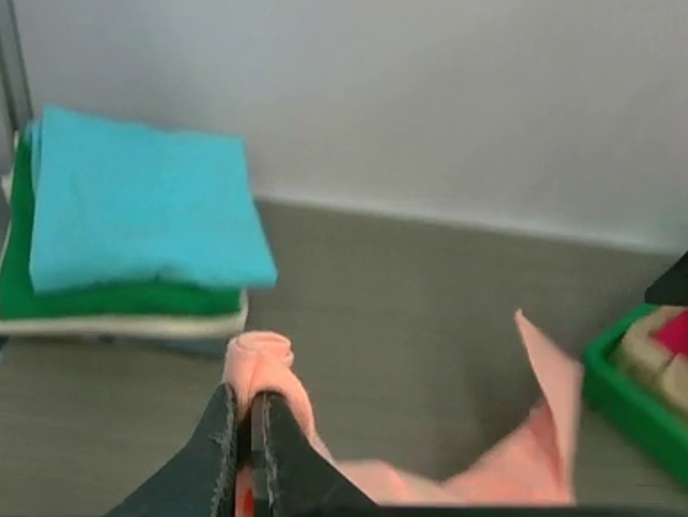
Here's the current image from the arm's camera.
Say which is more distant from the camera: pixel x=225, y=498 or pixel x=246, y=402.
pixel x=246, y=402
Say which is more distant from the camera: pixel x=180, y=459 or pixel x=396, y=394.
pixel x=396, y=394
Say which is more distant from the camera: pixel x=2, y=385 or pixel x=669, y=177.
pixel x=669, y=177
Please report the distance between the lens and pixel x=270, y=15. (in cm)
71.3 centimetres
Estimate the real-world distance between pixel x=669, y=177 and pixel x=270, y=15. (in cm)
49.5 centimetres
